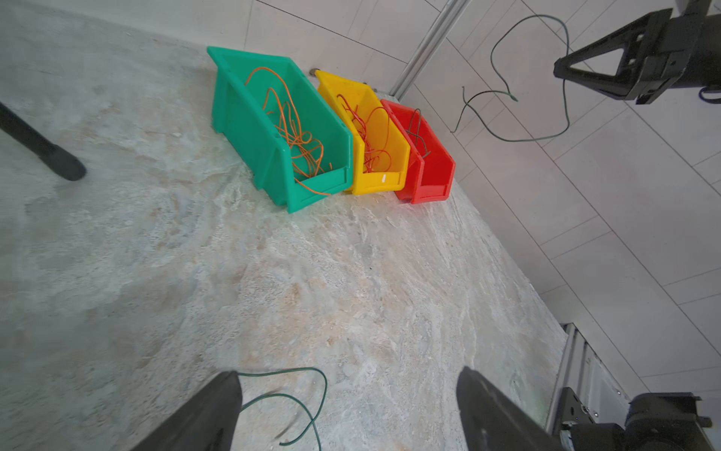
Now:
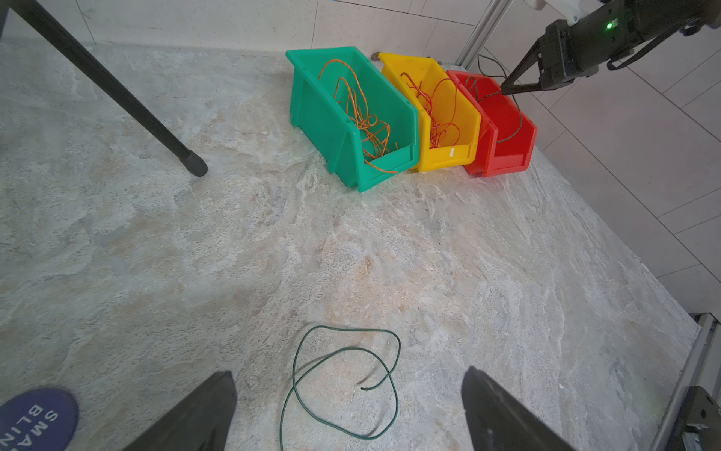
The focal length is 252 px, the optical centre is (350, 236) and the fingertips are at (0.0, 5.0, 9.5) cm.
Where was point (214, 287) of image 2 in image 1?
[80, 333]
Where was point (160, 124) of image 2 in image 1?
[1, 107]
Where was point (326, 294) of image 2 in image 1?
[243, 330]
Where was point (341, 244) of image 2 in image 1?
[265, 270]
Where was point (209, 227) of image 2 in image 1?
[80, 249]
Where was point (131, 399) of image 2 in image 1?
out of view
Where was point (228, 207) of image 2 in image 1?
[115, 223]
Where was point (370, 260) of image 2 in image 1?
[298, 288]
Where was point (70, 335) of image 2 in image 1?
out of view
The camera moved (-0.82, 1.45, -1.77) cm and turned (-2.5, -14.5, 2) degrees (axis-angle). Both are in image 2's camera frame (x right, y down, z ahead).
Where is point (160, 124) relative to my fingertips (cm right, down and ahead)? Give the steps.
Same point in image 1: (1, 107)
Lens distortion: small
Without the rotation = (1, 107) rotated by (2.5, 14.5, -2) degrees = (134, 135)
Parallax in x = 134 - 160 = -26 px
Pixels from centre = 134 - 350 = -216 px
Depth = (focal length * move right - pixels from centre * move ahead) / parallax = (252 * (-0.82) - (-216) * (-1.77)) / (-26) = (-206.64 - 382.32) / (-26) = -588.96 / (-26) = 22.7 cm
Right of the camera: about -17.1 cm
Down from the camera: about -9.4 cm
Offset = (right, down, depth) - fingertips = (-17.1, -9.4, 22.7) - (0.0, 5.0, 9.5) = (-17.1, -14.4, 13.2) cm
Between the fingers? no
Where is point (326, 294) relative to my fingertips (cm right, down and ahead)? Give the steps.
Same point in image 1: (243, 330)
Lens distortion: small
Without the rotation = (243, 330) rotated by (2.5, 14.5, -2) degrees = (316, 314)
Parallax in y = 314 - 294 = 20 px
Pixels from centre = 314 - 236 = 78 px
Depth = (focal length * move down - pixels from centre * move ahead) / parallax = (252 * 1.45 - 78 * (-1.77)) / 20 = (365.4 - (-138.06)) / 20 = 503.46 / 20 = 25.2 cm
Right of the camera: about -2.5 cm
Down from the camera: about 5.4 cm
Offset = (right, down, depth) - fingertips = (-2.5, 5.4, 25.2) - (0.0, 5.0, 9.5) = (-2.5, 0.4, 15.7) cm
Between the fingers? no
